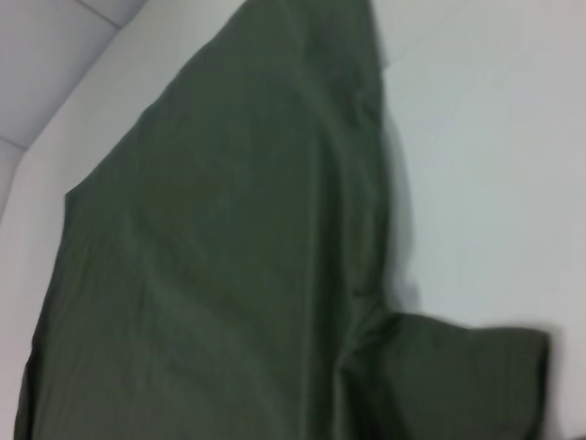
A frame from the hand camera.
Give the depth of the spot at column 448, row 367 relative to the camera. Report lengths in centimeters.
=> 26.5 centimeters.
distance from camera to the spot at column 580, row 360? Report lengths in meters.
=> 0.224 meters.
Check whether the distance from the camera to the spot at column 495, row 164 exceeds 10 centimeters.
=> Yes.
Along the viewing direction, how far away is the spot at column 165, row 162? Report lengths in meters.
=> 0.619 meters.
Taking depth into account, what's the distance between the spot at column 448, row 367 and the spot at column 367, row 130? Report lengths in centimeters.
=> 16.7 centimeters.
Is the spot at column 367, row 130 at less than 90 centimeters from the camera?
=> Yes.
